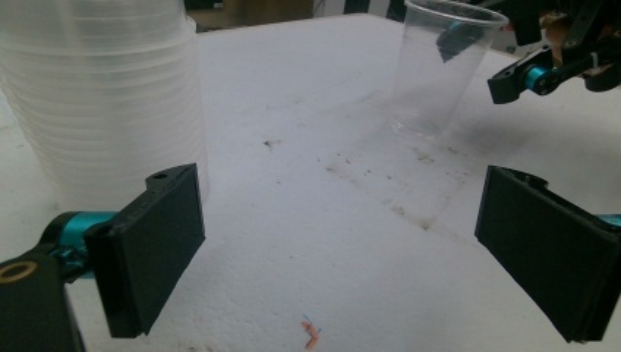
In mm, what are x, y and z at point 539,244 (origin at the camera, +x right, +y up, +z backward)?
(54, -16, -75)

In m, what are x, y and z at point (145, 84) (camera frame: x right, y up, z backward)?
(-0.061, 0.034, -0.116)

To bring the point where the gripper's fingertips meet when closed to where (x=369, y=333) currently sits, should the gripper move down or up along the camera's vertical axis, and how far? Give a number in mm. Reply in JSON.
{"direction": "down", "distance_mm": 58}

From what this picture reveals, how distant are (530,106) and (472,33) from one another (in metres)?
0.209

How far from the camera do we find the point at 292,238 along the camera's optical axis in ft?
0.542

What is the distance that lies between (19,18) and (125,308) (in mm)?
95

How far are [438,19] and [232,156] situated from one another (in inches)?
6.46

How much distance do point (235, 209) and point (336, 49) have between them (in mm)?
330

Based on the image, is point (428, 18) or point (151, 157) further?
point (428, 18)

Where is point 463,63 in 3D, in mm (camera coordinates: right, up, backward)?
(108, 79, -224)

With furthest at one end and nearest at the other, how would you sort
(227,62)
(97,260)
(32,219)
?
1. (227,62)
2. (32,219)
3. (97,260)

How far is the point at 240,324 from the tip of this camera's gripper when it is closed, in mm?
66

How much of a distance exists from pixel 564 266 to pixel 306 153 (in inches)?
6.83

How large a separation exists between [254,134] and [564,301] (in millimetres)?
205

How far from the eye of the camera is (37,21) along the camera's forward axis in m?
0.096

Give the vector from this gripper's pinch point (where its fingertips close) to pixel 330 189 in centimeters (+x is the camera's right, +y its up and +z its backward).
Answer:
(0.3, -0.1, -8.5)

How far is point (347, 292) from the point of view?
14.4 centimetres

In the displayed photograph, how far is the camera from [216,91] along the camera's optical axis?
0.287 m

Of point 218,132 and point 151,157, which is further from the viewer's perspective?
point 218,132

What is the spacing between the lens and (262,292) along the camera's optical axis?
13.9 centimetres

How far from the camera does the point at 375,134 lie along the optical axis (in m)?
0.261

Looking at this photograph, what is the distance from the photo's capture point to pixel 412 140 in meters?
0.261

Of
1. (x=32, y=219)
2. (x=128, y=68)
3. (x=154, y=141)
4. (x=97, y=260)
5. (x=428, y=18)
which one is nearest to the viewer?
(x=97, y=260)

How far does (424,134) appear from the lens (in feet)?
0.886

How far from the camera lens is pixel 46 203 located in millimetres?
164

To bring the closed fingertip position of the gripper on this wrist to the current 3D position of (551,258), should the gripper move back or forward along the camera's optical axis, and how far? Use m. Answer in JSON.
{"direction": "back", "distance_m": 0.042}

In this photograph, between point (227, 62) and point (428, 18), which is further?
point (227, 62)
